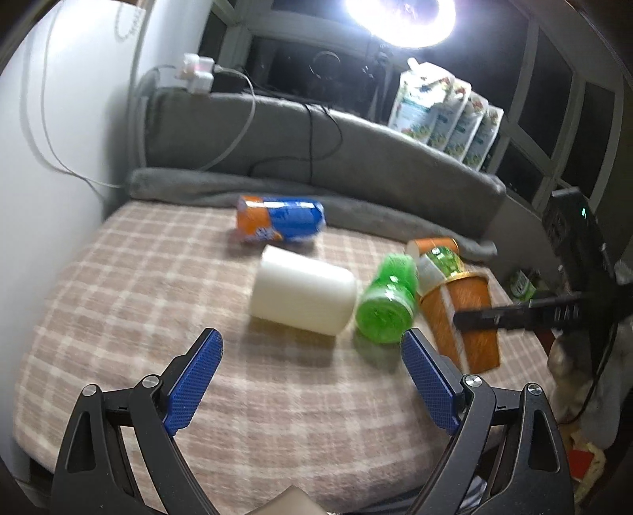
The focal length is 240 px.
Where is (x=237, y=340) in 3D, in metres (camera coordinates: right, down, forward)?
(-0.073, 0.075, 0.224)

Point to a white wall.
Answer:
[59,138]

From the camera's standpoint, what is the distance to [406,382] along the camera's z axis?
0.229 m

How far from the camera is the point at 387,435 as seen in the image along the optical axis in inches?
6.99

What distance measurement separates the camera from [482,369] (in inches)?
5.82

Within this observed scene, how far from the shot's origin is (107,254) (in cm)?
25.0

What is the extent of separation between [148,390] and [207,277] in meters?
0.227

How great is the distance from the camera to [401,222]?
46.3 cm

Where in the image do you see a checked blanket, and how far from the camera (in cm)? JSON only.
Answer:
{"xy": [118, 317], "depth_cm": 19.2}

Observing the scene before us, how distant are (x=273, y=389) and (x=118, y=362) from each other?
151 millimetres

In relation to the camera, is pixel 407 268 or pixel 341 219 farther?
pixel 341 219

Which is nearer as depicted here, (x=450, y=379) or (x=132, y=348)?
(x=450, y=379)

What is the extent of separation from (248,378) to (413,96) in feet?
2.109

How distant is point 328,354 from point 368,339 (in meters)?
0.055

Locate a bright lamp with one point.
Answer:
[400,15]

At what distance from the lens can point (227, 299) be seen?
259 millimetres

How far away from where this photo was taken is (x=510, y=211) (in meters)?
0.504

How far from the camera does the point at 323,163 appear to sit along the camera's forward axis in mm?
424

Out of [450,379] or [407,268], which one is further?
[407,268]

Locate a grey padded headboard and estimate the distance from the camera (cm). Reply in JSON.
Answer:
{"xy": [356, 158], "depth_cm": 42.1}

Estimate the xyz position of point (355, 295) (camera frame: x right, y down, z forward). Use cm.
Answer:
(4.2, 3.0, 22.9)
